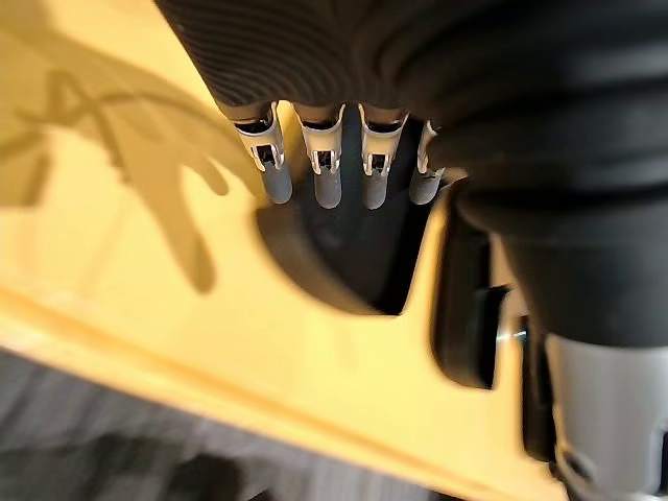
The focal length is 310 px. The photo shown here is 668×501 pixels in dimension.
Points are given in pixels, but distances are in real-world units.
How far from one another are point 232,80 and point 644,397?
111mm

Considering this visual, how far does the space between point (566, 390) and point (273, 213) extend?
165 millimetres

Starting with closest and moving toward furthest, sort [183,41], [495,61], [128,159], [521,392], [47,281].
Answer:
[495,61] < [183,41] < [47,281] < [128,159] < [521,392]

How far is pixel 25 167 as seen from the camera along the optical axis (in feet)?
0.368

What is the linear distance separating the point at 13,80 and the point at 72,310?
87 millimetres

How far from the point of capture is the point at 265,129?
11.4 cm

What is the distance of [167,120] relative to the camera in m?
0.158

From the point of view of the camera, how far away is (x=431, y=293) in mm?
386

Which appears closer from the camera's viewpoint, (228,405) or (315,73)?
(315,73)

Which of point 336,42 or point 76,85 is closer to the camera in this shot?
point 336,42

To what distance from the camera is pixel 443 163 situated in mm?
66

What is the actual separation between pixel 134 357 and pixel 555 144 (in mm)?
161

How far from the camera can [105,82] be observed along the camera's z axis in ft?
0.451

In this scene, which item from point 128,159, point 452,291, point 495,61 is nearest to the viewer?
point 495,61

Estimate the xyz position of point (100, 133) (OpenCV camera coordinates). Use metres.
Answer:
(-0.104, -0.053, 0.134)

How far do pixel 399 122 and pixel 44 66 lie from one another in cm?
14.0

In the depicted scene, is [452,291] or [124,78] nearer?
[124,78]

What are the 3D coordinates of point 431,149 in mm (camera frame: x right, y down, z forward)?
(18, -23, 66)

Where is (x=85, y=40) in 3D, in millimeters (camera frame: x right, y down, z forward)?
(-111, -93, 133)

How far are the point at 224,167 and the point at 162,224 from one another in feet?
0.172

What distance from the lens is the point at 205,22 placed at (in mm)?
63

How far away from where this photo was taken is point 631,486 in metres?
0.061

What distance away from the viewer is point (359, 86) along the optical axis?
73mm
